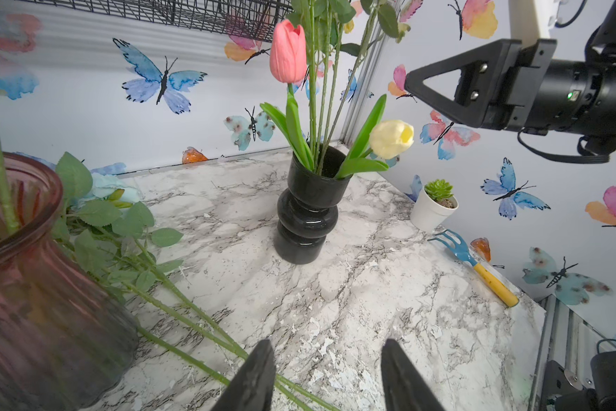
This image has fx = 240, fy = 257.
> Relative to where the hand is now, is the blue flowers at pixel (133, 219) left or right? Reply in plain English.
From what I can see, left.
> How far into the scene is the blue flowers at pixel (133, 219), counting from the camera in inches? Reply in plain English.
I'd say 14.3 inches.
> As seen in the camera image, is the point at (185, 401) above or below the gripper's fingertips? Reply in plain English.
In the camera image, the point at (185, 401) is below the gripper's fingertips.
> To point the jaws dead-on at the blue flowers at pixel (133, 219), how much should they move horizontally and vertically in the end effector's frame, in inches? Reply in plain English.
Move the gripper 11.5 inches to the left and 3.2 inches down.
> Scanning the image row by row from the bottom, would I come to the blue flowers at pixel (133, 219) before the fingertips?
No.
